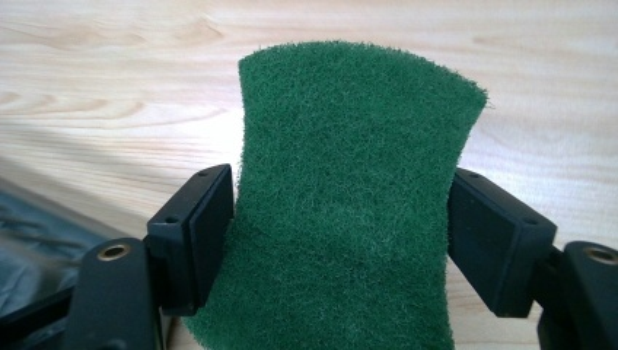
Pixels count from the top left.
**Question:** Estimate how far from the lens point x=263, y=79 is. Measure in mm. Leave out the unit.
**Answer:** 83

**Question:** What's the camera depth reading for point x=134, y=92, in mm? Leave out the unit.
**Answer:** 230

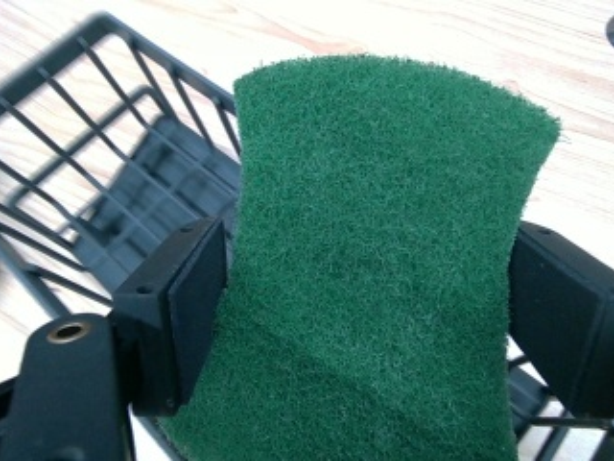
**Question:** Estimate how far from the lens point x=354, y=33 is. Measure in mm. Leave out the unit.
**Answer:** 295

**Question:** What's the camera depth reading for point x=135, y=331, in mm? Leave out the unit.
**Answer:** 70

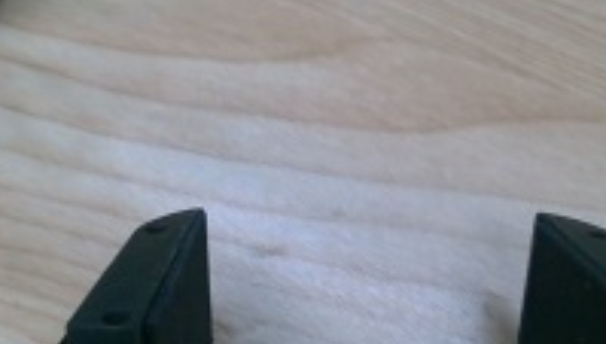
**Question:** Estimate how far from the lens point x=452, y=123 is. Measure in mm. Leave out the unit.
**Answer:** 130

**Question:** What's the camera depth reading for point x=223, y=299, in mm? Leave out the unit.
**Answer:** 111

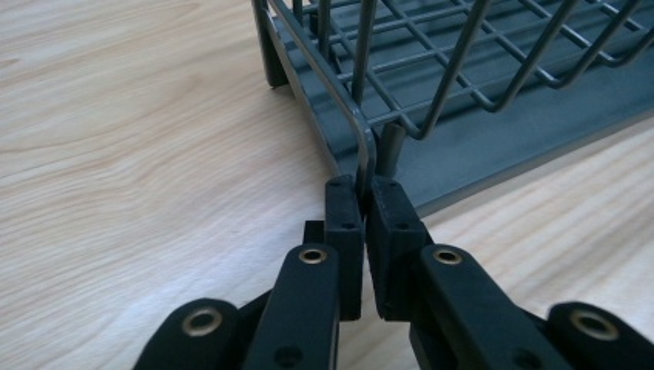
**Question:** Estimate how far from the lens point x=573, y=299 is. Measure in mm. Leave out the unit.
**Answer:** 119

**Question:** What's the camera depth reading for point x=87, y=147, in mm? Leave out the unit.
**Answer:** 145

